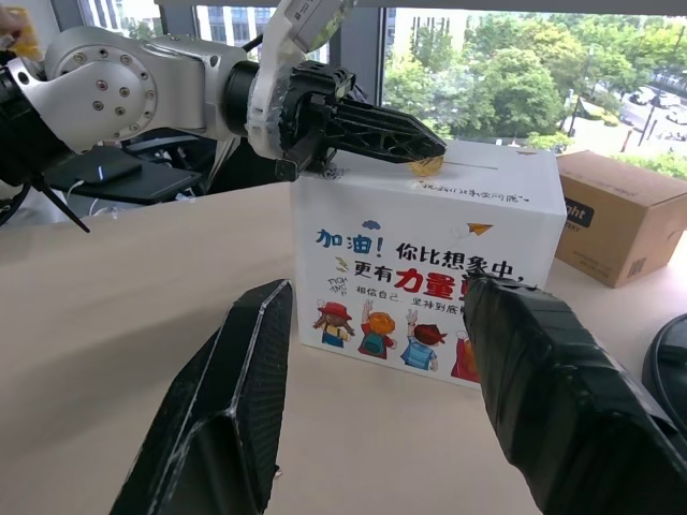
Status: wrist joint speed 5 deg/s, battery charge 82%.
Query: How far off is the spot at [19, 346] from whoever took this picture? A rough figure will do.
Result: 34cm
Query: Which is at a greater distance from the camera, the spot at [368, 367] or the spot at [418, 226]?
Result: the spot at [368, 367]
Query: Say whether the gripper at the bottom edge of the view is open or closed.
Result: The gripper is open.
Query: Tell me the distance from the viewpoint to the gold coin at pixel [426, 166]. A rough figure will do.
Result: 27cm
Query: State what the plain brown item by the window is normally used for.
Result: Packing and shipping goods
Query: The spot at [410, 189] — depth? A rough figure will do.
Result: 25cm
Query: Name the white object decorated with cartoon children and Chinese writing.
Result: A cardboard box
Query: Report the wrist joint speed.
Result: The wrist joint speed is 5 deg/s.
